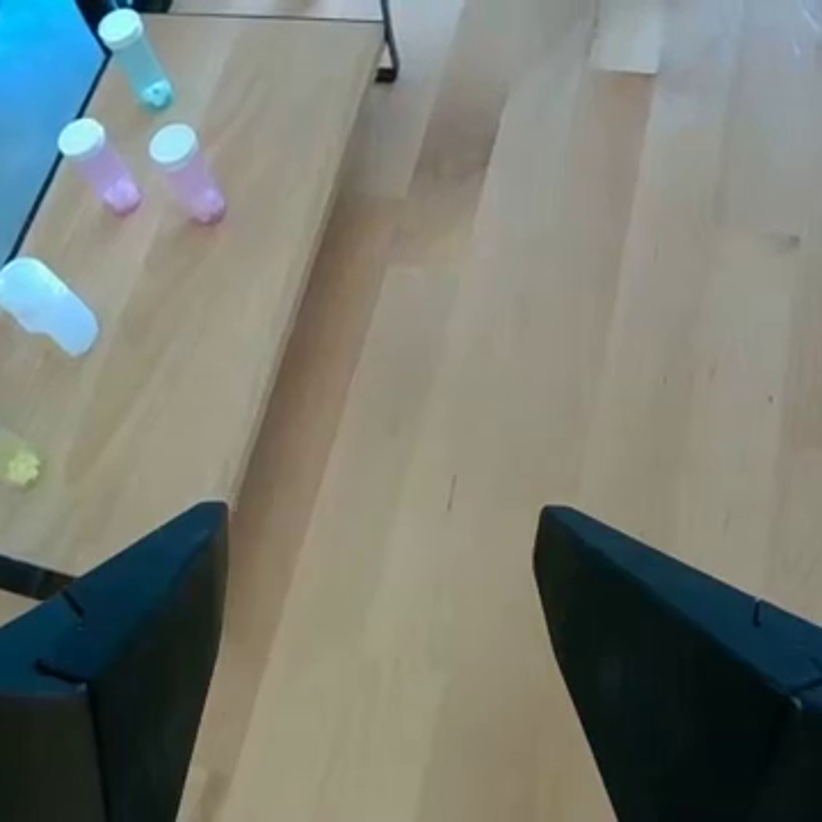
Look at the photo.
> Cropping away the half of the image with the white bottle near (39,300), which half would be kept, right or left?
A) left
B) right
B
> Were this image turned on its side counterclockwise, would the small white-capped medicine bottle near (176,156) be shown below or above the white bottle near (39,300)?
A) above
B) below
A
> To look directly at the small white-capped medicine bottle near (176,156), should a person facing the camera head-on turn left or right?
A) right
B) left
A
